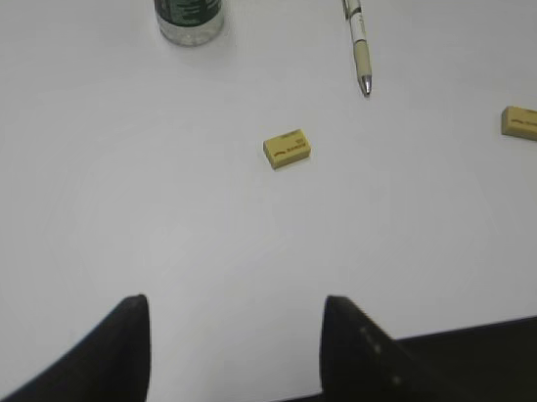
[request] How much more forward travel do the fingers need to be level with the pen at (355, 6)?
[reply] 37.4 centimetres
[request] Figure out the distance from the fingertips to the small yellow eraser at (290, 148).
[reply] 26.7 centimetres
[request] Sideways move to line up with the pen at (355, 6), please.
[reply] Right by 11.4 centimetres
